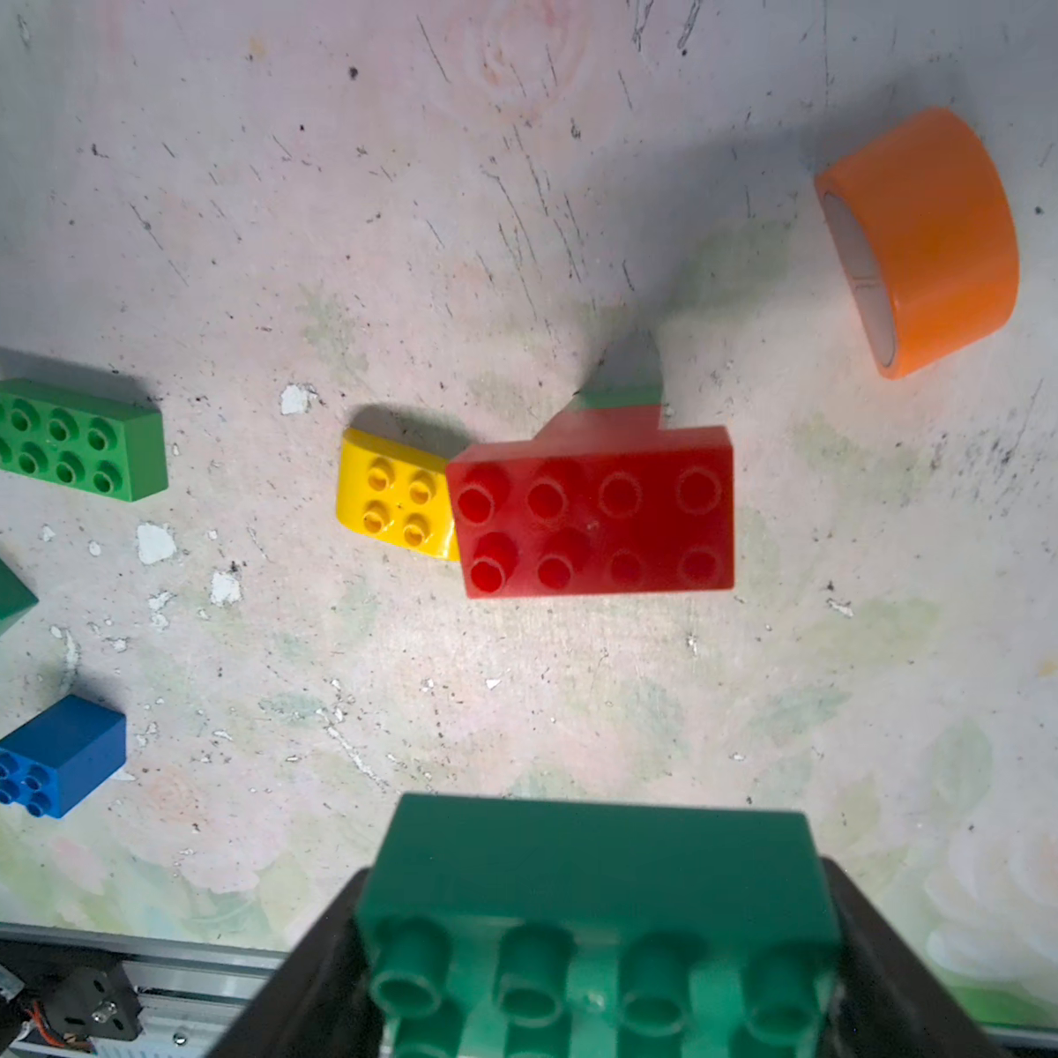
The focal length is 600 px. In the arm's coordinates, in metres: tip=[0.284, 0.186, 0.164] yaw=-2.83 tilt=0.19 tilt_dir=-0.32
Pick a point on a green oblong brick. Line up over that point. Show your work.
Green oblong brick: pixel (597, 870)
Spot straight below the gripper: (583, 887)
Offset right in the image ≈ 0.003 m
Offset up in the image ≈ 0.013 m
Image right, in the arm's axes = (cos(yaw), sin(yaw)) = (cos(-2.83), sin(-2.83)) = (-0.952, -0.307)
Image up, in the arm's axes = (-sin(yaw), cos(yaw)) = (0.307, -0.952)
Move = offset right × image right + offset up × image up = 0.003 × (-0.952, -0.307) + 0.013 × (0.307, -0.952) = (0.001, -0.013) m
Target = tip + move = (0.284, 0.186) + (0.001, -0.013) = (0.285, 0.173) m
Length of the move = √(0.001² + (-0.013)²) = 0.013 m
Already lined up (within 0.02 m)? 0.013 < 0.02, so yes
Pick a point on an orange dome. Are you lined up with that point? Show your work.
Orange dome: pixel (916, 238)
Spot straight below the gripper: (583, 887)
Offset right in the image ≈ 0.070 m
Offset up in the image ≈ 0.097 m
Image right, in the arm's axes = (cos(yaw), sin(yaw)) = (cos(-2.83), sin(-2.83)) = (-0.952, -0.307)
Image up, in the arm's axes = (-sin(yaw), cos(yaw)) = (0.307, -0.952)
Move = offset right × image right + offset up × image up = 0.070 × (-0.952, -0.307) + 0.097 × (0.307, -0.952) = (-0.037, -0.114) m
Target = tip + move = (0.284, 0.186) + (-0.037, -0.114) = (0.247, 0.072) m
Length of the move = √((-0.037)² + (-0.114)²) = 0.120 m
Lined up (within 0.02 m)? 0.120 ≥ 0.02, so no
